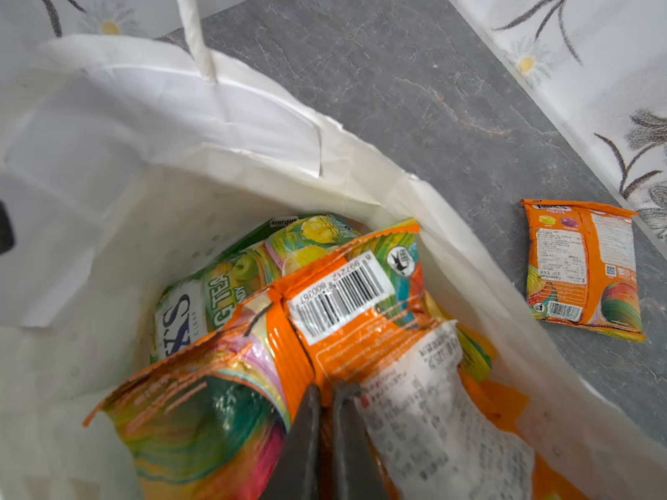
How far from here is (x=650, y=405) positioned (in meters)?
0.34

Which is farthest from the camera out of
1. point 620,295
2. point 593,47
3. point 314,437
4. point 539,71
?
point 539,71

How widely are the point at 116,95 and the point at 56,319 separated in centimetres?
8.2

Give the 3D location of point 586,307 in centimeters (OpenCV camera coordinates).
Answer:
(28.0, 6.0, 32.5)

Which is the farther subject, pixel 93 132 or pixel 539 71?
pixel 539 71

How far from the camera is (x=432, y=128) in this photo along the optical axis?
38.6 centimetres

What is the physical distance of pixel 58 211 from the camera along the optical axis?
97 millimetres

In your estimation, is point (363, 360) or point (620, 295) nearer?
point (363, 360)

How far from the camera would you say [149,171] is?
12.5cm

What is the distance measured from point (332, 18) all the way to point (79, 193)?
44.2 cm

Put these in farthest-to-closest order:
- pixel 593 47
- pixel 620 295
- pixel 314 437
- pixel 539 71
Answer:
pixel 539 71, pixel 593 47, pixel 620 295, pixel 314 437

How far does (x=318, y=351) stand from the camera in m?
0.10

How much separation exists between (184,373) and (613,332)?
0.44 m

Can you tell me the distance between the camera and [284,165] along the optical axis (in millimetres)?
134

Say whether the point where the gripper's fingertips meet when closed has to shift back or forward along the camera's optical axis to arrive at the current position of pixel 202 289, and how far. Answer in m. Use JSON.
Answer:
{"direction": "forward", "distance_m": 0.054}

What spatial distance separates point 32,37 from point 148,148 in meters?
0.42

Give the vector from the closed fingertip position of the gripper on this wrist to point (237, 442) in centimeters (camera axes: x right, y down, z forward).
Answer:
(-2.9, 1.5, 0.2)

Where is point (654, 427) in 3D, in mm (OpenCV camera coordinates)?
(356, 185, 332)

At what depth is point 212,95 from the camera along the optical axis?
0.314ft

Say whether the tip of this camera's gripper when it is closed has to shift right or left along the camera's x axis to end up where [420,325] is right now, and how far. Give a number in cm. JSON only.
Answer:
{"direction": "right", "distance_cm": 3.4}

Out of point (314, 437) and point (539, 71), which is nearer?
point (314, 437)

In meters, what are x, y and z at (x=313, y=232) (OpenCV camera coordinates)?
(-0.012, -0.010, 0.168)

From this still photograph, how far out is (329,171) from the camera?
0.417 feet

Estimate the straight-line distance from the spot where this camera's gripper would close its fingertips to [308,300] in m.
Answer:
0.03

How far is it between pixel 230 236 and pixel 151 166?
7.9cm

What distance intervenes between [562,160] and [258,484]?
49.2 centimetres

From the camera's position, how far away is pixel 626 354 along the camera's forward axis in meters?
0.35
